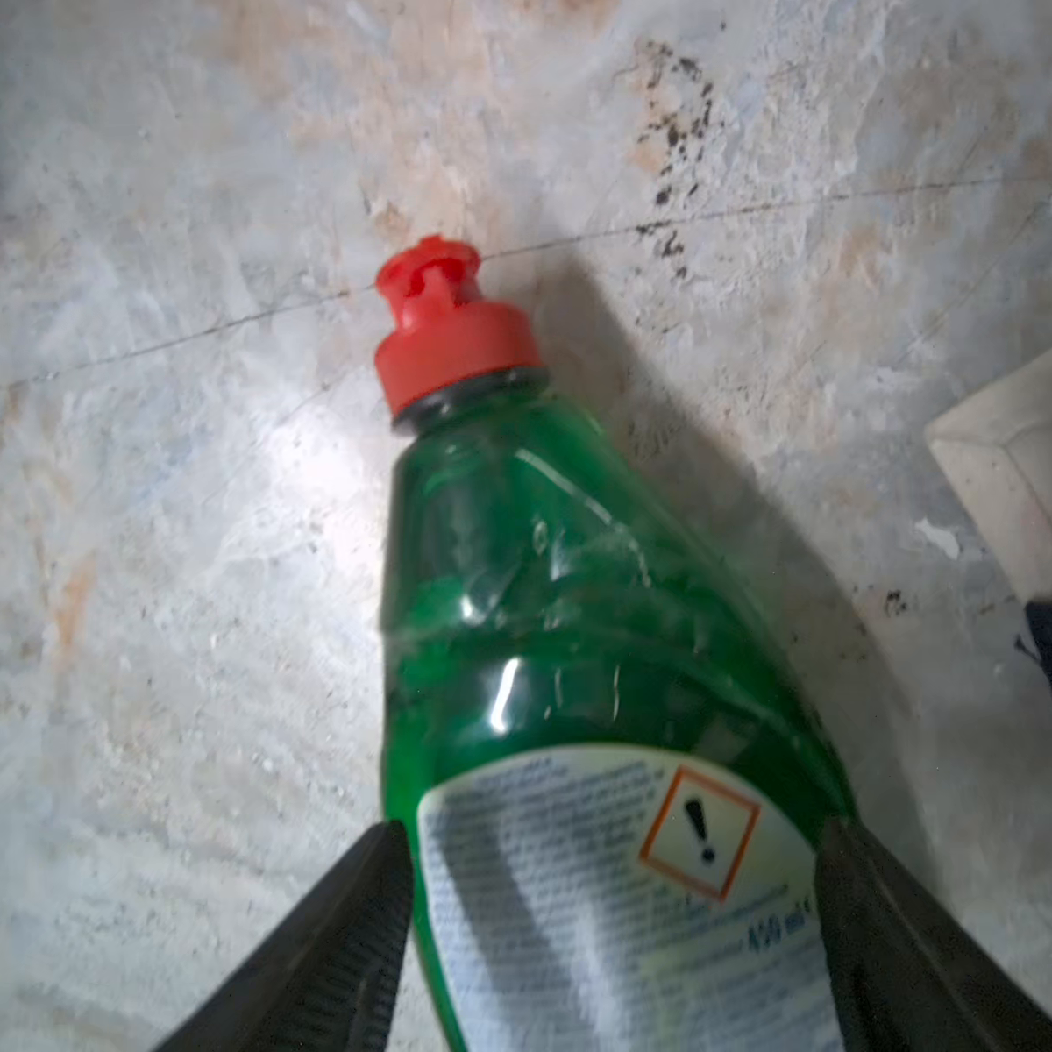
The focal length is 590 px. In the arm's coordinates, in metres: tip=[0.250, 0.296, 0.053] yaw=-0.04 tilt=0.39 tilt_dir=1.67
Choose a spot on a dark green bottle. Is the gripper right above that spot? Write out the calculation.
Dark green bottle: pixel (617, 783)
Where the gripper would land: (605, 857)
Gap right in the picture ≈ 0.002 m
Gap up in the picture ≈ 0.014 m
Picture right, in the arm's axes = (cos(yaw), sin(yaw)) = (cos(-0.04), sin(-0.04)) = (0.999, -0.040)
Picture up, in the arm's axes = (-sin(yaw), cos(yaw)) = (0.040, 0.999)
Move = gap right × picture right + gap up × picture up = 0.002 × (0.999, -0.040) + 0.014 × (0.040, 0.999) = (0.003, 0.014) m
Goal = tip + move = (0.250, 0.296) + (0.003, 0.014) = (0.253, 0.310) m
Distance to move = √(0.003² + 0.014²) = 0.014 m
Lined up (within 0.02 m)? 0.014 < 0.02, so yes
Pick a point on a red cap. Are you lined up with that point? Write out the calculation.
Red cap: pixel (459, 337)
Where the gripper would land: (605, 857)
Gap right in the picture ≈ -0.026 m
Gap up in the picture ≈ 0.079 m
Picture right, in the arm's axes = (cos(yaw), sin(yaw)) = (cos(-0.04), sin(-0.04)) = (0.999, -0.040)
Picture up, in the arm's axes = (-sin(yaw), cos(yaw)) = (0.040, 0.999)
Move = gap right × picture right + gap up × picture up = -0.026 × (0.999, -0.040) + 0.079 × (0.040, 0.999) = (-0.023, 0.080) m
Goal = tip + move = (0.250, 0.296) + (-0.023, 0.080) = (0.227, 0.376) m
Distance to move = √((-0.023)² + 0.080²) = 0.083 m
Lined up (within 0.02 m)? 0.083 ≥ 0.02, so no
